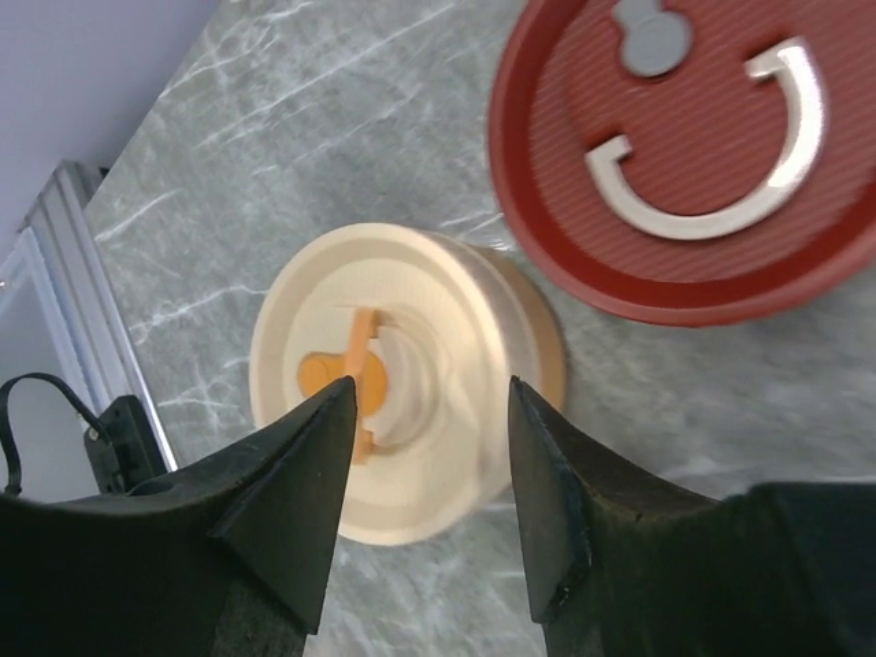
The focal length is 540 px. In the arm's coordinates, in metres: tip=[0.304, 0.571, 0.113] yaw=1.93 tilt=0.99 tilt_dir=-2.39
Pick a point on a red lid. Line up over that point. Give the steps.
Red lid: pixel (731, 208)
Where the gripper would land: (480, 383)
Gap right in the picture ~ 0.074 m
Gap up in the picture ~ 0.048 m
Picture right, in the arm's axes = (cos(yaw), sin(yaw)) = (cos(1.93), sin(1.93)) = (-0.352, 0.936)
Picture up, in the arm's axes = (-sin(yaw), cos(yaw)) = (-0.936, -0.352)
Move = gap right * picture right + gap up * picture up = 0.074 * (-0.352, 0.936) + 0.048 * (-0.936, -0.352) = (-0.071, 0.052) m
Target = tip + move = (0.304, 0.571) + (-0.071, 0.052) = (0.233, 0.623) m
Distance to move = sqrt((-0.071)**2 + 0.052**2) = 0.088 m
Lined up before moving (within 0.02 m)? 0.088 >= 0.02, so no
